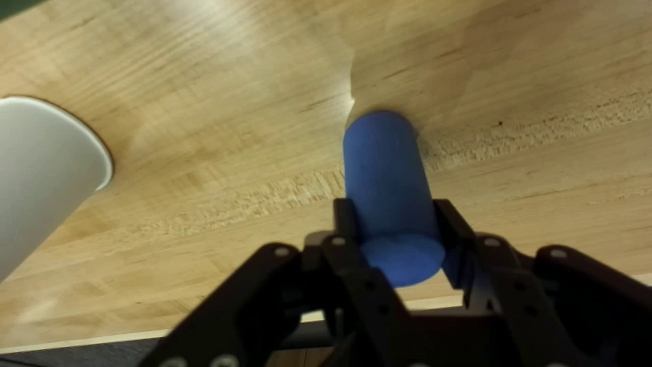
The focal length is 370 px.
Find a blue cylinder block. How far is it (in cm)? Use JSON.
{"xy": [388, 173], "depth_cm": 15.7}
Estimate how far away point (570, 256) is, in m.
0.116
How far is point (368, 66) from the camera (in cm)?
17.3
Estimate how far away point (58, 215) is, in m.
0.215
